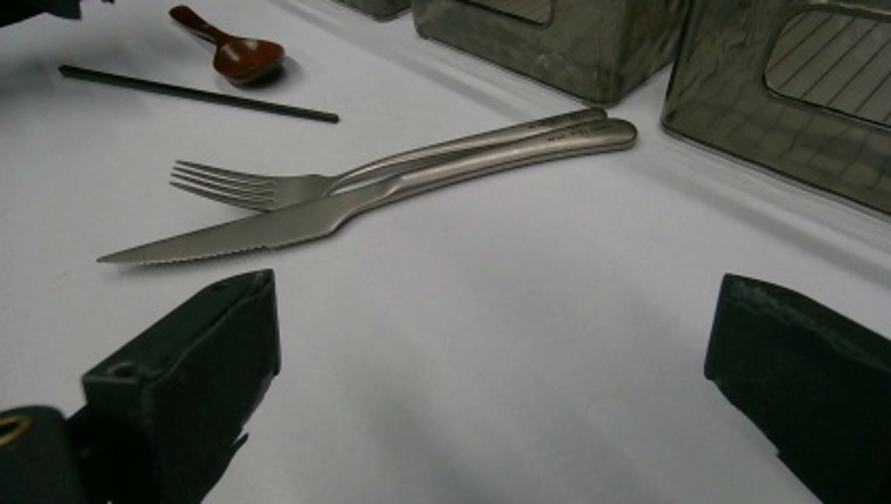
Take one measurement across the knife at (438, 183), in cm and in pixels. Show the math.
Actual size: about 20.9 cm
Endpoints: (150, 264), (636, 128)
Size in pixels = sqrt((636 - 150)^2 + (264 - 128)^2) = 505 px
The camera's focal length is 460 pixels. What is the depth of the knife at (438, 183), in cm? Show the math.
Distance from the camera = focal length * actual size / size in pixels = 460 * 20.9 / 505 = 19.0 cm
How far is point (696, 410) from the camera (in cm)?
12.3
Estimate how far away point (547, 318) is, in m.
0.147
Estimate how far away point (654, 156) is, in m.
0.190
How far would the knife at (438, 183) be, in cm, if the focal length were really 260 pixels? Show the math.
Distance from the camera = focal length * actual size / size in pixels = 260 * 20.9 / 505 = 10.8 cm
